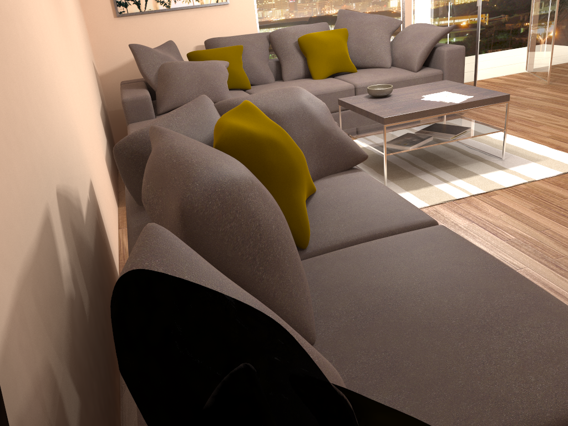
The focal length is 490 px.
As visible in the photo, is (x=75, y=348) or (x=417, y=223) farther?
(x=417, y=223)

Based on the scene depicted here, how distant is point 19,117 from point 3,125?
21 cm

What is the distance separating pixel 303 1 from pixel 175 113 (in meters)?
4.36

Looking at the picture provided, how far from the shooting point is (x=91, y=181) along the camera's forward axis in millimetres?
2768

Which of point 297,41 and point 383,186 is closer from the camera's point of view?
point 383,186

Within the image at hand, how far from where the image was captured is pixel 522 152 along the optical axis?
4237mm

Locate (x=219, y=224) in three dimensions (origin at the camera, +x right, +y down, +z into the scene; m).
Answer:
(-0.16, 0.03, 1.24)

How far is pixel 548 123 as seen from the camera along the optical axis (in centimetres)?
494

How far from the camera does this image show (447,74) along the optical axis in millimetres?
5240

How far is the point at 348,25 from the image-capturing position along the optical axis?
5.59 meters

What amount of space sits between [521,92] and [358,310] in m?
5.71

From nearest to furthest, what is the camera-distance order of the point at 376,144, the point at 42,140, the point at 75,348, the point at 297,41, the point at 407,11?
the point at 75,348, the point at 42,140, the point at 376,144, the point at 297,41, the point at 407,11

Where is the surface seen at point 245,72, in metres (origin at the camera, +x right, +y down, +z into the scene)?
(-0.43, -1.55, 5.43)

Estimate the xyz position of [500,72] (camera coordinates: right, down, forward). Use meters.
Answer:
(3.28, -2.12, 7.44)

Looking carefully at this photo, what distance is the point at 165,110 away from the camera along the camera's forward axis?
4541 mm

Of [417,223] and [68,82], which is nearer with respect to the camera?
[417,223]

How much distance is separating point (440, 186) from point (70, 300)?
9.63ft

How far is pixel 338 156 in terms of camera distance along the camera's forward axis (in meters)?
2.67

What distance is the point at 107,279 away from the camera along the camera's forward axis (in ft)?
8.28

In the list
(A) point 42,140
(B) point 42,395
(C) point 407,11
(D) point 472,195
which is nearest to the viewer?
(B) point 42,395

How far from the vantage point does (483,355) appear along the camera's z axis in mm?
1299

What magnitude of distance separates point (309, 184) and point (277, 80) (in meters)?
3.73

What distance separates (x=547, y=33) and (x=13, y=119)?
22.5ft
